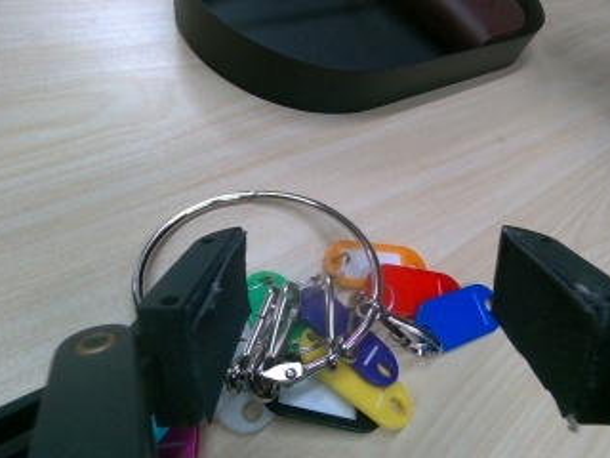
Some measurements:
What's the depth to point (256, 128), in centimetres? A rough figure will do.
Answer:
About 21 cm.
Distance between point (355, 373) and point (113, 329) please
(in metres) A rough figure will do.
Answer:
The distance is about 0.09 m.
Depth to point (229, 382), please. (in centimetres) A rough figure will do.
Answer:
The depth is 13 cm.
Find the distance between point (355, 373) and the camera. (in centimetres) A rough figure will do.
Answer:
It's 14 cm away.
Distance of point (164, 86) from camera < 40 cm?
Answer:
yes
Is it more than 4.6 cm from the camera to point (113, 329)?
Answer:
yes
